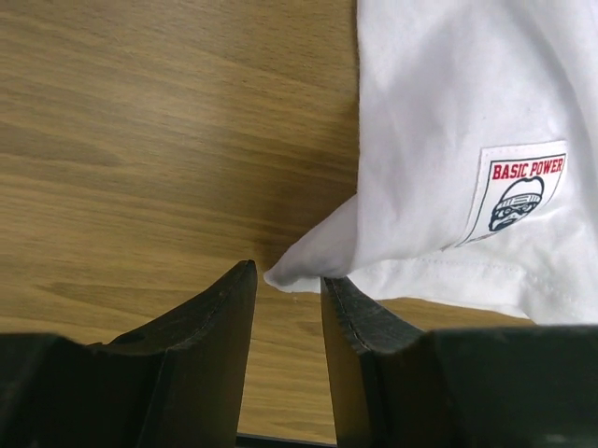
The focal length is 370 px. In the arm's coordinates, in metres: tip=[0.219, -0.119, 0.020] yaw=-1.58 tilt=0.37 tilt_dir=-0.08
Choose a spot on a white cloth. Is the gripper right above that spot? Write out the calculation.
White cloth: pixel (478, 98)
Going straight down, the gripper lands at: (287, 269)
Gap right in the picture: about 0.057 m
Gap up in the picture: about 0.069 m
Picture right, in the arm's axes = (cos(yaw), sin(yaw)) = (cos(-1.58), sin(-1.58)) = (-0.009, -1.000)
Picture up, in the arm's axes = (-sin(yaw), cos(yaw)) = (1.000, -0.009)
Move = gap right * picture right + gap up * picture up = 0.057 * (-0.009, -1.000) + 0.069 * (1.000, -0.009) = (0.068, -0.058) m
Target = tip + move = (0.219, -0.119) + (0.068, -0.058) = (0.287, -0.177) m
Length of the move = sqrt(0.068^2 + (-0.058)^2) = 0.089 m
Lined up (within 0.02 m)? 0.089 >= 0.02, so no
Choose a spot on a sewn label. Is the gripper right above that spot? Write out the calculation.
Sewn label: pixel (519, 176)
Going straight down, the gripper lands at: (287, 269)
Gap right in the picture: about 0.074 m
Gap up in the picture: about 0.046 m
Picture right, in the arm's axes = (cos(yaw), sin(yaw)) = (cos(-1.58), sin(-1.58)) = (-0.009, -1.000)
Picture up, in the arm's axes = (-sin(yaw), cos(yaw)) = (1.000, -0.009)
Move = gap right * picture right + gap up * picture up = 0.074 * (-0.009, -1.000) + 0.046 * (1.000, -0.009) = (0.045, -0.074) m
Target = tip + move = (0.219, -0.119) + (0.045, -0.074) = (0.264, -0.193) m
Length of the move = sqrt(0.045^2 + (-0.074)^2) = 0.087 m
Lined up (within 0.02 m)? 0.087 >= 0.02, so no
